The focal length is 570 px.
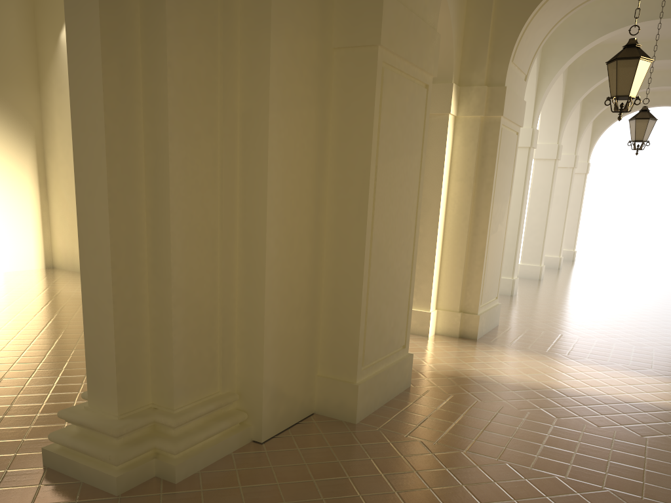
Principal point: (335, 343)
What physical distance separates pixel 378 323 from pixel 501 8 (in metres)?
5.78

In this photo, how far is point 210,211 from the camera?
4692 millimetres

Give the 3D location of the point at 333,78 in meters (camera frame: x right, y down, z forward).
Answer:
(-0.02, -2.46, 5.34)

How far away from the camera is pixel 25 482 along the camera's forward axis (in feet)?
14.6

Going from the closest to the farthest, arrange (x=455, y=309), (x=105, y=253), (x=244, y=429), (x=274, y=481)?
(x=105, y=253) < (x=274, y=481) < (x=244, y=429) < (x=455, y=309)

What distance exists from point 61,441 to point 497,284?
26.6ft

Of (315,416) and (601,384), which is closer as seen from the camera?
(315,416)

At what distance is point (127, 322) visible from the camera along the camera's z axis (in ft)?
14.6

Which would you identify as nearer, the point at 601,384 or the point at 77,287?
the point at 601,384

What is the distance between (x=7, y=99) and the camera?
1325 centimetres

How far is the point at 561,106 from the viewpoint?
53.6 ft

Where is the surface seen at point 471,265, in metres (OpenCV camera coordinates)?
(2.27, -1.29, 9.59)

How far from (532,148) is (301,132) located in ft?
34.2

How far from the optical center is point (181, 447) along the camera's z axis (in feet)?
15.1

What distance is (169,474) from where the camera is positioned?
456 centimetres

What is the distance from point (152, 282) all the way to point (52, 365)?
349 cm

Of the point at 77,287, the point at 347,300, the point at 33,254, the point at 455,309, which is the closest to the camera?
the point at 347,300

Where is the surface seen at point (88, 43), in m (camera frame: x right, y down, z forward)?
(-1.69, -2.04, 3.91)

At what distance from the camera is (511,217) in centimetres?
1410

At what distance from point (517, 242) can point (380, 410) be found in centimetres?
941

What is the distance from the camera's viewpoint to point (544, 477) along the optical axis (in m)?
4.98

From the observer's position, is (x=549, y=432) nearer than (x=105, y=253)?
No

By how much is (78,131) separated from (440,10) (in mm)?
6220
